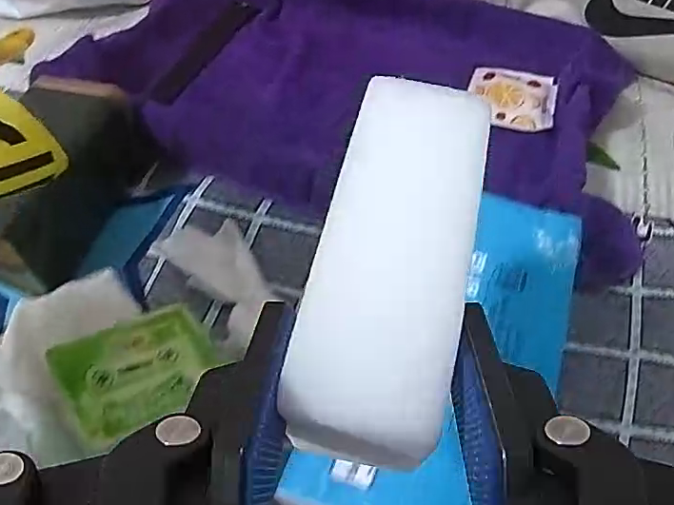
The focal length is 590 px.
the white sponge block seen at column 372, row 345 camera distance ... 0.099 m
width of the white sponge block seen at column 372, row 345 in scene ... 0.029 m
